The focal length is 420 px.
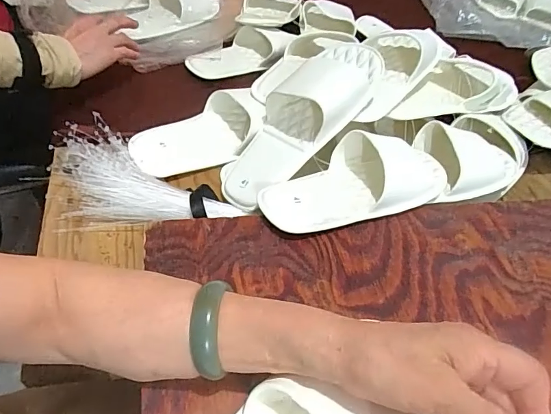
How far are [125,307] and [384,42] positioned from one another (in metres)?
0.529

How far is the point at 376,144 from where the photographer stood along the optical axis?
45.4 centimetres

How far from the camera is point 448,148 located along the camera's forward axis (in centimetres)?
52.7

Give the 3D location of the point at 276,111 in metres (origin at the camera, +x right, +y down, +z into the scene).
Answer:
(0.000, -0.118, 0.520)

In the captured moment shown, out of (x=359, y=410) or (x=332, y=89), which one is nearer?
(x=359, y=410)

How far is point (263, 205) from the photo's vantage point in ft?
1.409

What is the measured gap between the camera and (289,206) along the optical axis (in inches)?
16.93

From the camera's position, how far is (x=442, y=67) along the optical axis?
0.673 meters

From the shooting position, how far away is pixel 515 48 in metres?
0.864

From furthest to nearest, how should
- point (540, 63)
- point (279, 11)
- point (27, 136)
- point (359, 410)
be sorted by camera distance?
point (279, 11)
point (540, 63)
point (27, 136)
point (359, 410)

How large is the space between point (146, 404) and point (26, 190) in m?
0.566

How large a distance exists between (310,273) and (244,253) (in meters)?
0.064

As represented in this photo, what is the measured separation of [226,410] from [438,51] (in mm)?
535

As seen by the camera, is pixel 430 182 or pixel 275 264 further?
pixel 430 182

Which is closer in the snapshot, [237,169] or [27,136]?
[237,169]

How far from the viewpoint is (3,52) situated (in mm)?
467

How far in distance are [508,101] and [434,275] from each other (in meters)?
0.363

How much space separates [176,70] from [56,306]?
49.2cm

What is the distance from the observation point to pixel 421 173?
0.484m

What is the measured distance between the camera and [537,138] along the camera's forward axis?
59.5cm

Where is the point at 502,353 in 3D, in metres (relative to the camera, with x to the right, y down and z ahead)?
(0.125, 0.081, 0.237)

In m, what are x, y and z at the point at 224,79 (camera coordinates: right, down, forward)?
(-0.084, -0.206, 0.679)

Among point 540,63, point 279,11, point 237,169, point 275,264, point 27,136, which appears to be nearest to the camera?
point 275,264
